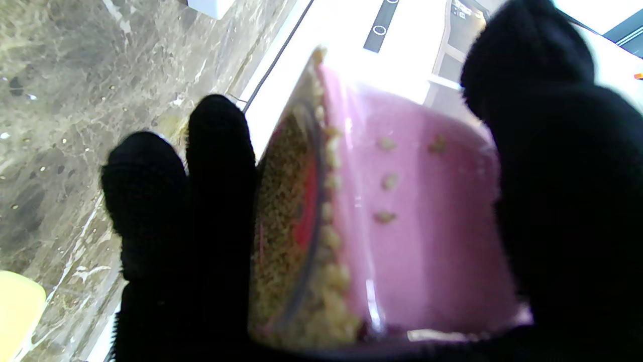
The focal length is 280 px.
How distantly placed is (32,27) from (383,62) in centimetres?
59.8

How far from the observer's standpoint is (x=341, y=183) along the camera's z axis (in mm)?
63

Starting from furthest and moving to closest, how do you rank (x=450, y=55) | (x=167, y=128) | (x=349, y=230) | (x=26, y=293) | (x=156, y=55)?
(x=450, y=55) → (x=167, y=128) → (x=156, y=55) → (x=26, y=293) → (x=349, y=230)

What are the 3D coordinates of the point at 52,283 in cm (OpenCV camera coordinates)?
(-23.0, 9.2, 24.0)

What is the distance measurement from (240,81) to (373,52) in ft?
1.029

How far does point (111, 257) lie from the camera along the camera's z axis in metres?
0.325

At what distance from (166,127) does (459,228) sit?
1.082 feet

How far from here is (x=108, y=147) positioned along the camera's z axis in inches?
9.13

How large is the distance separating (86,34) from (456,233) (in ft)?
0.727

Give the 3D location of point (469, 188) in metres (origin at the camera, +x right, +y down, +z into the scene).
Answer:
(0.040, 0.002, 0.070)

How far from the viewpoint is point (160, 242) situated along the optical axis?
7.8 cm

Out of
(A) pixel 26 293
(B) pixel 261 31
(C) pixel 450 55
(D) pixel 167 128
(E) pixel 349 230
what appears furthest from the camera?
(C) pixel 450 55

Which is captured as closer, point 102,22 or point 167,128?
point 102,22

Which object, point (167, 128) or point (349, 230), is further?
point (167, 128)

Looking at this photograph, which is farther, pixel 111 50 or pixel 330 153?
pixel 111 50

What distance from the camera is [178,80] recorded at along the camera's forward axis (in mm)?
295

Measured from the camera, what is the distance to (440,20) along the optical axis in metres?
0.697

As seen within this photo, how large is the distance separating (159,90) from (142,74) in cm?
3.9

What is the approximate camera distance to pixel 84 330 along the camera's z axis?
0.339 meters

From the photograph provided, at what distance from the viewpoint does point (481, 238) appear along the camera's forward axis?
67 mm

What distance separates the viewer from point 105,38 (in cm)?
17.8

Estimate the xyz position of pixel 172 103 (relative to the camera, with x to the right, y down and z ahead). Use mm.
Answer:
(-156, -85, 305)

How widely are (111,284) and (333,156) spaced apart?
1.399 ft
